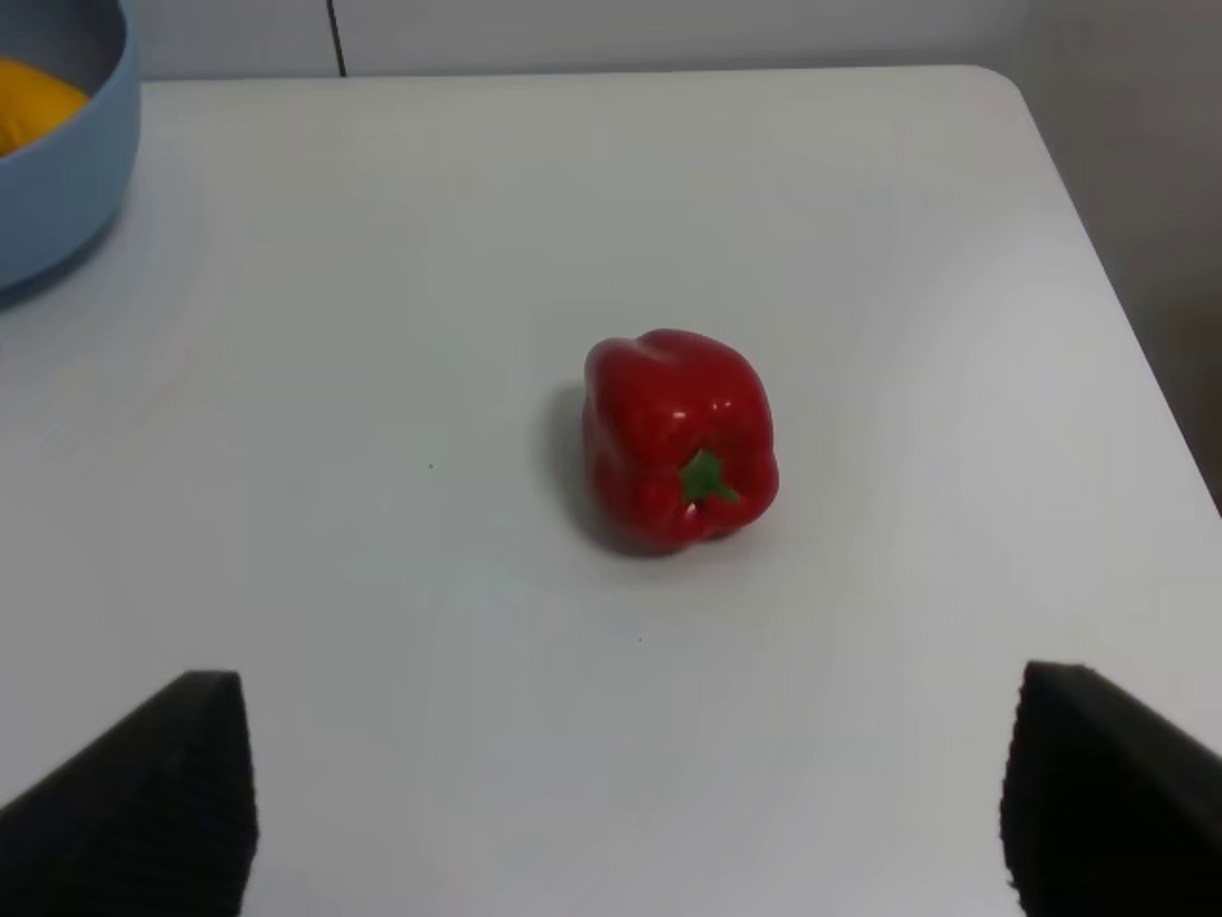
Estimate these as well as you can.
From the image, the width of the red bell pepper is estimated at 7.5 cm.
